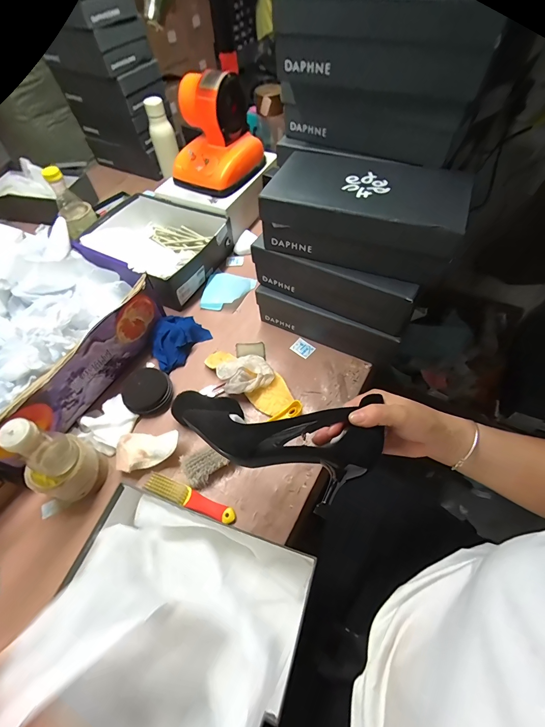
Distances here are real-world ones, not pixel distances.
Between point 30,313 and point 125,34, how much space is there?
73.6 cm

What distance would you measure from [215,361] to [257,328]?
0.127 metres

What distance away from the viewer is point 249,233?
83.9 centimetres

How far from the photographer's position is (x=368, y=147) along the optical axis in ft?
1.765

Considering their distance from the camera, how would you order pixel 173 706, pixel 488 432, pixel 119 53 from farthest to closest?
pixel 119 53
pixel 488 432
pixel 173 706

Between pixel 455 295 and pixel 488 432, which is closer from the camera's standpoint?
pixel 488 432

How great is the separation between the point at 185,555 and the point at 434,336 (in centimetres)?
90.1

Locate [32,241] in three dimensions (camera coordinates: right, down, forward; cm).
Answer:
(-49.0, -24.8, 66.1)

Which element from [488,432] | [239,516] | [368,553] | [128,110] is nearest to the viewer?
[488,432]

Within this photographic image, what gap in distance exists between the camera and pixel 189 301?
0.760 m

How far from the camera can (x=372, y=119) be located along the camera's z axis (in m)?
0.489

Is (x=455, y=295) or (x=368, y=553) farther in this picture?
(x=455, y=295)

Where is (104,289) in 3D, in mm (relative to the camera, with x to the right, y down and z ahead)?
(-334, -147, 645)

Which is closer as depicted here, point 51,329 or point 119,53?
point 51,329

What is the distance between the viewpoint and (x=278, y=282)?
0.625 m

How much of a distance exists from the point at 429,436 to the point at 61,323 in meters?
0.577

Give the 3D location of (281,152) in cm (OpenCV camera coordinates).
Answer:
(1.6, -38.6, 59.3)

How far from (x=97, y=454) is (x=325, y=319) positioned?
47.0 cm

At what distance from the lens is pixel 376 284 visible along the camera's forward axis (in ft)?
1.673

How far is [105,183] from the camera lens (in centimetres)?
113.5

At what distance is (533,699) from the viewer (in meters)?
0.182

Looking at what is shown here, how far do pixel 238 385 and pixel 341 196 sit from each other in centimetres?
35.1

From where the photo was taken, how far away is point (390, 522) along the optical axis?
1.604 feet
